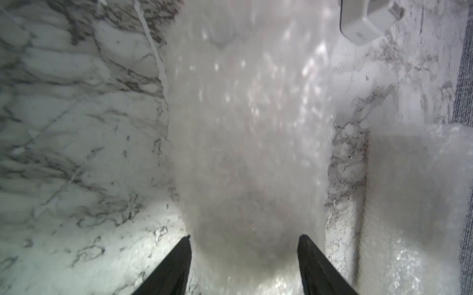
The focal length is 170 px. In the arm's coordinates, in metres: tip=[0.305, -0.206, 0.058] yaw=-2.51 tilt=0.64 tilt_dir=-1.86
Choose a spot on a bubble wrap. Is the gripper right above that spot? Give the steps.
Bubble wrap: at (419, 159)
Where the gripper would land: (211, 211)
Error right in the picture ≈ 0.228 m
Error up in the picture ≈ 0.032 m
Picture right, in the arm's axes = (cos(yaw), sin(yaw)) = (cos(-2.51), sin(-2.51)) = (-0.807, -0.590)
Picture up, in the arm's axes = (-sin(yaw), cos(yaw)) = (0.590, -0.807)
Move = error right × picture right + error up × picture up = 0.228 × (-0.807, -0.590) + 0.032 × (0.590, -0.807) = (-0.165, -0.160) m
New position = tip + move = (0.305, -0.206) + (-0.165, -0.160) = (0.140, -0.366) m
Distance to move = √((-0.165)² + (-0.160)²) = 0.230 m
Lined up (within 0.02 m)? 0.230 ≥ 0.02, so no
